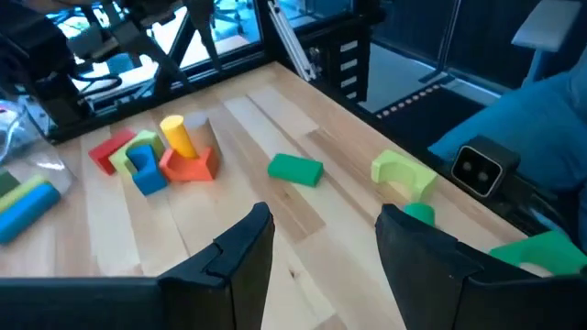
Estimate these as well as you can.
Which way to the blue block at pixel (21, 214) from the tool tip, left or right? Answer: Left.
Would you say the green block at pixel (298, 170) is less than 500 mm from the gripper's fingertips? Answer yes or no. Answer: Yes.
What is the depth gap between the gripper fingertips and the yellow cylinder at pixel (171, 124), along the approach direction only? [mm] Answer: 253 mm.
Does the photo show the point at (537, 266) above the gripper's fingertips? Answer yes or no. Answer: No.
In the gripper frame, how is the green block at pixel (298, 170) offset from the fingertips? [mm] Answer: 8 mm left, 64 mm down, 224 mm forward.
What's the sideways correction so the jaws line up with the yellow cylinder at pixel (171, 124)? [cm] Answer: 16.0 cm left.
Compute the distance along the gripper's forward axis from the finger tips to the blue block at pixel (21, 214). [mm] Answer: 199 mm.
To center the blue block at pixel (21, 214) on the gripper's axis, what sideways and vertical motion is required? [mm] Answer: 324 mm left, 109 mm down.
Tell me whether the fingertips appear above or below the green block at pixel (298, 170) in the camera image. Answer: Below.
